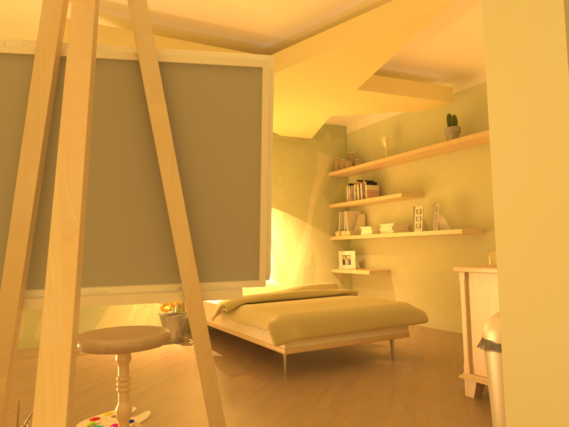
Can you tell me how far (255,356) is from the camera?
390cm

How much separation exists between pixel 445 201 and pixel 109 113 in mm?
4036

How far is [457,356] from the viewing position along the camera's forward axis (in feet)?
12.2

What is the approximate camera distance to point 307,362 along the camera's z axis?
3651mm

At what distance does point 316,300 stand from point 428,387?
1.22 meters

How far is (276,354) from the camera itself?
13.0ft

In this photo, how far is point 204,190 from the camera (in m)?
1.50

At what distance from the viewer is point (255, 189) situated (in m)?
1.54

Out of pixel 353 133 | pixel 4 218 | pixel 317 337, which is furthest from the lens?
pixel 353 133

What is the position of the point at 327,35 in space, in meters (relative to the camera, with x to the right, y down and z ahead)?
(0.29, -1.19, 3.30)

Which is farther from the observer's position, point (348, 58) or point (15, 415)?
point (348, 58)

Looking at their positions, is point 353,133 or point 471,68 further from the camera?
point 353,133

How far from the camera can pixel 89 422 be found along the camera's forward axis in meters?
2.46

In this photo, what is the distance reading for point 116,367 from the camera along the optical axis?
3.67 metres

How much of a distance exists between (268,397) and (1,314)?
182 centimetres

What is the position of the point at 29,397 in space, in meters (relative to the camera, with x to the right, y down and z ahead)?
(-1.53, 1.10, 2.96)

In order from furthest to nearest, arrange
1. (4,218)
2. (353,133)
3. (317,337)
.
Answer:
(353,133), (317,337), (4,218)

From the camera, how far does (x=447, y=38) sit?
373 cm

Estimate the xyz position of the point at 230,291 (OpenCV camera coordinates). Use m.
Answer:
(-0.17, 0.24, 1.52)

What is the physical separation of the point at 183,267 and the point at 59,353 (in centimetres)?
63

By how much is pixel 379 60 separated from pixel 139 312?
3.35m

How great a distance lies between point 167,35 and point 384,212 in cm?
318

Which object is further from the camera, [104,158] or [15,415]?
[15,415]
